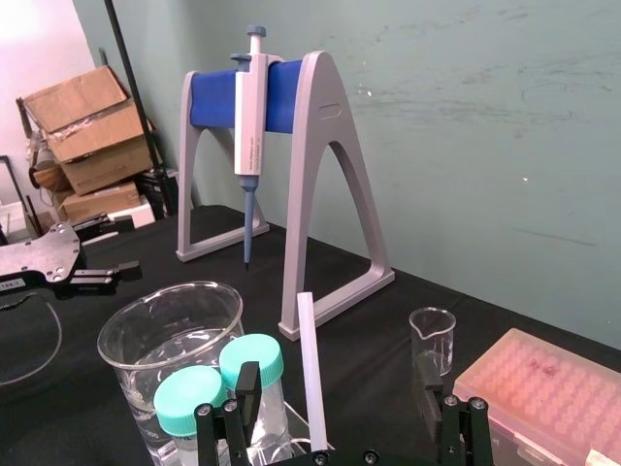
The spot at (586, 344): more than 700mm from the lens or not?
no
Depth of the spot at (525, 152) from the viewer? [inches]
~23.1in
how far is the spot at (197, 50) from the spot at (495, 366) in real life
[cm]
~131.9cm
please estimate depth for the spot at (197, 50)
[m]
~1.253m
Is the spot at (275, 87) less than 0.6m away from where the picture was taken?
yes
